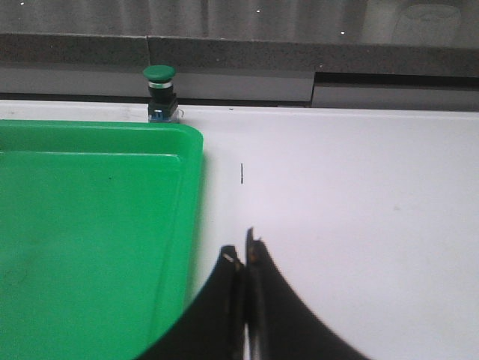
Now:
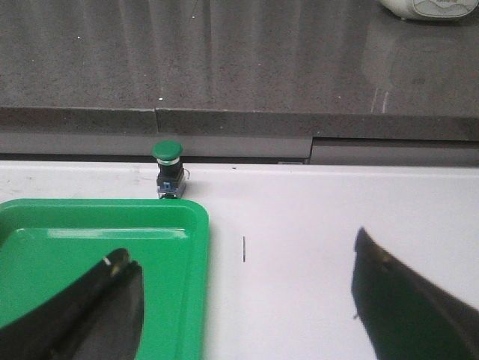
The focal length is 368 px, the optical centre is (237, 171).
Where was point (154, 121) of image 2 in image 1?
[146, 51]
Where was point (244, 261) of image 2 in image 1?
[242, 183]
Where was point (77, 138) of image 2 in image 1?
[64, 73]
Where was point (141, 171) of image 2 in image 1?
[132, 109]
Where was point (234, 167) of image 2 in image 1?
[231, 108]
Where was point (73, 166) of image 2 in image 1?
[59, 104]
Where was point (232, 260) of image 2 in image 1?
[228, 182]
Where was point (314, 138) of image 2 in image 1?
[316, 75]
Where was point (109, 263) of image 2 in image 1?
on the gripper
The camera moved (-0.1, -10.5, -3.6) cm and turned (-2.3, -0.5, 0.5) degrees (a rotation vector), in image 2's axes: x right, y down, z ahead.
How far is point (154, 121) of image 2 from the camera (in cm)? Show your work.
Same point in image 1: (146, 51)
Lens distortion: small
Without the rotation = (146, 51) rotated by (2.3, 0.5, -0.5) degrees = (147, 36)
Shift in y = 36 - 121 = -85 px
Pixels from centre = 36 - 171 = -135 px
Depth = (focal length × move down - pixels from centre × move ahead) / shift = (368 × (-10.5) - (-135) × (-3.6)) / (-85) = (-3864 - 486) / (-85) = -4350 / (-85) = 51.2 cm
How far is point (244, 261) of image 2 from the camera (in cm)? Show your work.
Same point in image 1: (242, 183)
Lens distortion: small
Without the rotation = (242, 183) rotated by (2.3, 0.5, -0.5) degrees = (245, 168)
Shift in y = 168 - 261 = -93 px
Pixels from centre = 168 - 171 = -3 px
Depth = (focal length × move down - pixels from centre × move ahead) / shift = (368 × (-10.5) - (-3) × (-3.6)) / (-93) = (-3864 - 10.8) / (-93) = -3874.8 / (-93) = 41.7 cm
